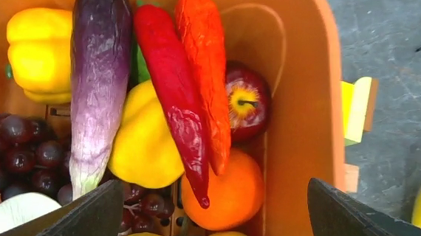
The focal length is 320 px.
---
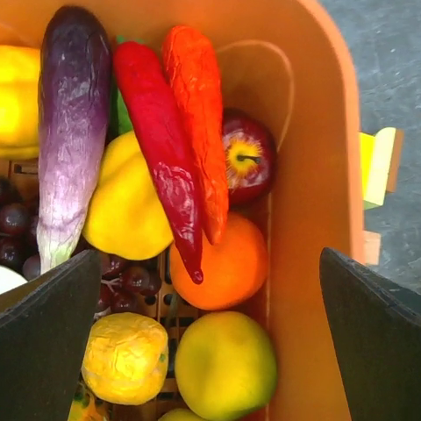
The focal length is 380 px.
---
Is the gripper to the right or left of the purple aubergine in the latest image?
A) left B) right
B)
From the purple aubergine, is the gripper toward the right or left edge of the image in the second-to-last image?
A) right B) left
A)
